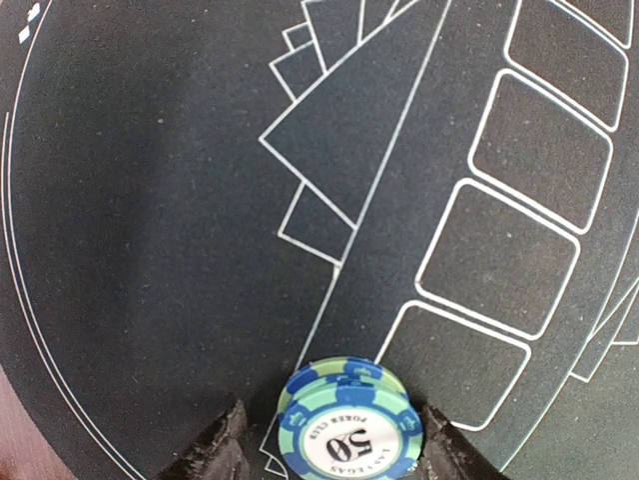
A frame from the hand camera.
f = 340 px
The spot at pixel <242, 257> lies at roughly 3.5 inches from the camera.
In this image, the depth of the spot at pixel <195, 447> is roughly 2.6 inches.
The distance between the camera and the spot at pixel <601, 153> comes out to 3.1 inches.
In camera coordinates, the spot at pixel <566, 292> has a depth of 3.3 inches.
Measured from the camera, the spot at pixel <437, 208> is 3.3 inches away.
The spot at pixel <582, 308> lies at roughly 3.4 inches from the camera.
